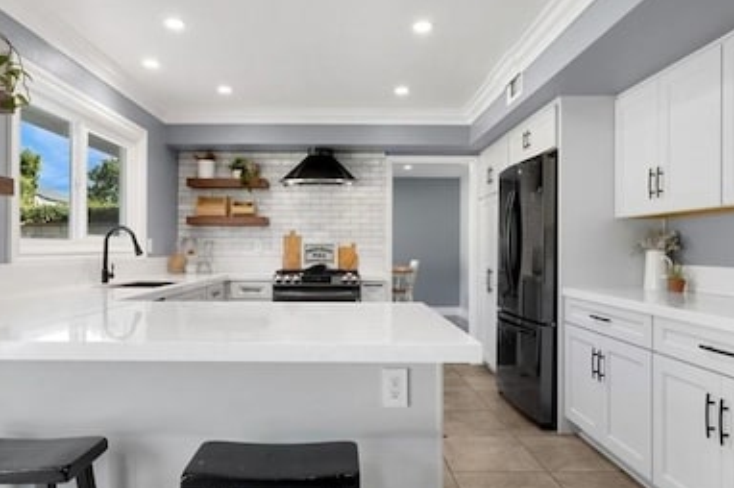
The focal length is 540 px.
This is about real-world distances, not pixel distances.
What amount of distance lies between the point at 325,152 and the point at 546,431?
2.98m

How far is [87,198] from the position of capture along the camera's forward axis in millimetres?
3595

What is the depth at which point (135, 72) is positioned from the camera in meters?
3.70

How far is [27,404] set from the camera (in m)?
1.57

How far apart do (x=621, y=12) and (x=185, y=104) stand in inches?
137

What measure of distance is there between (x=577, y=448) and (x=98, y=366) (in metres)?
2.79

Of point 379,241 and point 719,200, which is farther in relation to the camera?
point 379,241

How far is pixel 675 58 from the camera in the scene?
9.66ft

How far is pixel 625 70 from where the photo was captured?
3.07m

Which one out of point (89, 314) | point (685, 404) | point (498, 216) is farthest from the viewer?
point (498, 216)

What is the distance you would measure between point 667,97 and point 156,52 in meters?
3.00

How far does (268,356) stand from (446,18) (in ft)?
7.76

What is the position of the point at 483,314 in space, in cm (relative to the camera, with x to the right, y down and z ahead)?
(109, 68, 529)

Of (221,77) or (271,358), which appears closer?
(271,358)

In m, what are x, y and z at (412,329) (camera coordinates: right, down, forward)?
(0.12, 0.24, 1.49)

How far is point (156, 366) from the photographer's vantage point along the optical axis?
161cm

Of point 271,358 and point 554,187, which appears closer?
point 271,358

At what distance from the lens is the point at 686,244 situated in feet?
10.9

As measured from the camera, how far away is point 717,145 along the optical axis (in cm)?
271

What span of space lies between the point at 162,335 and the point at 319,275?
3.25 m

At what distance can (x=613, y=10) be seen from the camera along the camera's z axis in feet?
7.93

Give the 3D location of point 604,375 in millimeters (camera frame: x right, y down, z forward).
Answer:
(1265, 713, 3029)

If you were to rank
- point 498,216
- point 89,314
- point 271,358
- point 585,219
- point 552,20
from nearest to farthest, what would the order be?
point 271,358
point 89,314
point 552,20
point 585,219
point 498,216
